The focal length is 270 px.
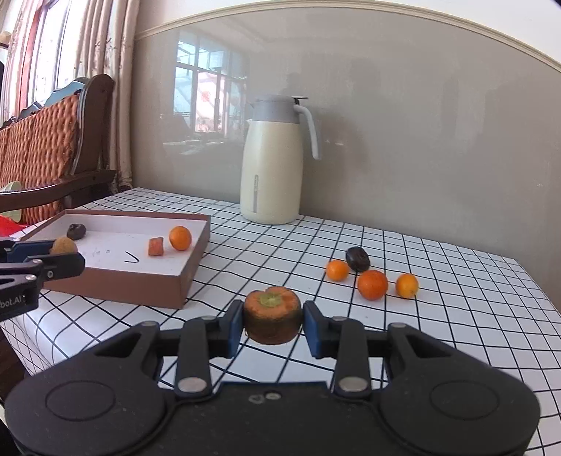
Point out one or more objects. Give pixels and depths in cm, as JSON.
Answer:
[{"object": "squat orange persimmon", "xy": [272, 314], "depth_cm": 12.6}, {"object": "bench", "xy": [51, 137], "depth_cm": 69.3}, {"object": "dark plum", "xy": [358, 258], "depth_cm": 41.0}]

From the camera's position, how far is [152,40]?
0.681 meters

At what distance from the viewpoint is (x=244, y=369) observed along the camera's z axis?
8.87 inches

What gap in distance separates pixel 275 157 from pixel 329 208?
8.09 inches

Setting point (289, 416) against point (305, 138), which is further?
point (305, 138)

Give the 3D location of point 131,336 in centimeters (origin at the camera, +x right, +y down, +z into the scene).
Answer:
(-4.9, 3.5, 7.5)

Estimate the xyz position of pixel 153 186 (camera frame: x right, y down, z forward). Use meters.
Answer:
(-0.419, -0.143, 0.836)

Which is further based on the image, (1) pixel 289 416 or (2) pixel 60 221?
(2) pixel 60 221

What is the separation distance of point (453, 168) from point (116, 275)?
0.673 m

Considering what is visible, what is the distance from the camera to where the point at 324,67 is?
0.568 m

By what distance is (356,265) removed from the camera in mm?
408

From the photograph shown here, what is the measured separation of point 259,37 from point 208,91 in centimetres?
20.7

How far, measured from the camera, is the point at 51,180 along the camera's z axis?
678 mm

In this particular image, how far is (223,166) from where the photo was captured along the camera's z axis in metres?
0.732

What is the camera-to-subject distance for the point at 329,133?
615 millimetres

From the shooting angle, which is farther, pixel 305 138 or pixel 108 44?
pixel 108 44

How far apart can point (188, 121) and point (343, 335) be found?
0.788 meters

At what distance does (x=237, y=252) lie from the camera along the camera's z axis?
0.451m
